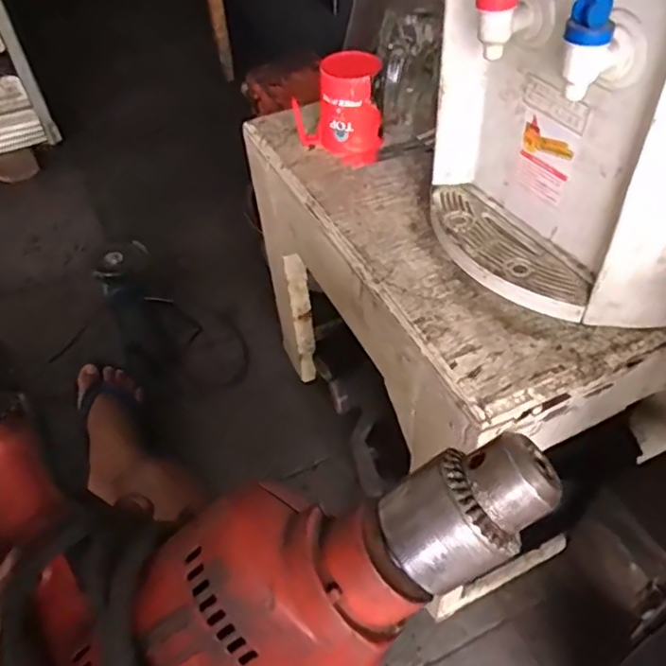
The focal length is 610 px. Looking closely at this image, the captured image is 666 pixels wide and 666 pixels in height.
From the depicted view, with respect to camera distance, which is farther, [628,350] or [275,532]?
[628,350]

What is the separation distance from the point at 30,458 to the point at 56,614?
77 mm

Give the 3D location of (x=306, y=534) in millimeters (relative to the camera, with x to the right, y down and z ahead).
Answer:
(-10, 76, 228)

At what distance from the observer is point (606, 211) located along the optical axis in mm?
450

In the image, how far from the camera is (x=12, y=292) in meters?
1.148

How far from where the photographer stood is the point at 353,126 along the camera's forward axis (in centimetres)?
63.5

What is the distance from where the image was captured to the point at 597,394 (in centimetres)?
47.7

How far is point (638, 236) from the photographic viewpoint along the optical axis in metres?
0.411

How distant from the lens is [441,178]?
579mm

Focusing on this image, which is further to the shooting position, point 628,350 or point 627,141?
point 628,350

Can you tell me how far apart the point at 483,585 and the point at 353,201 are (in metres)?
0.484

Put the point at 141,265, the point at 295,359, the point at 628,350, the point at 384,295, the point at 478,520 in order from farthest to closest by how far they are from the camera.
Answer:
the point at 141,265
the point at 295,359
the point at 384,295
the point at 628,350
the point at 478,520

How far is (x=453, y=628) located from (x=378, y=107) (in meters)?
0.603

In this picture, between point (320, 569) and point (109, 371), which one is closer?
point (320, 569)

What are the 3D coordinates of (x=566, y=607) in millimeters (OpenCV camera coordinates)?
(279, 329, 725)

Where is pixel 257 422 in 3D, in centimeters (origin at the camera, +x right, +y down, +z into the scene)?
(-12.4, 14.7, 99.6)

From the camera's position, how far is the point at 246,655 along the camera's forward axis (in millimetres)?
223

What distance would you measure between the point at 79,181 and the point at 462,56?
1.157m

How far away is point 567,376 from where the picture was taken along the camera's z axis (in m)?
0.449

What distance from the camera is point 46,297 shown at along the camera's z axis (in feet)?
3.552

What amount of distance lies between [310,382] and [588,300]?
58.0 centimetres

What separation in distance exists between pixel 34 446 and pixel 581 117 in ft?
1.355

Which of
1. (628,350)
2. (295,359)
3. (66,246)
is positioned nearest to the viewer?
(628,350)
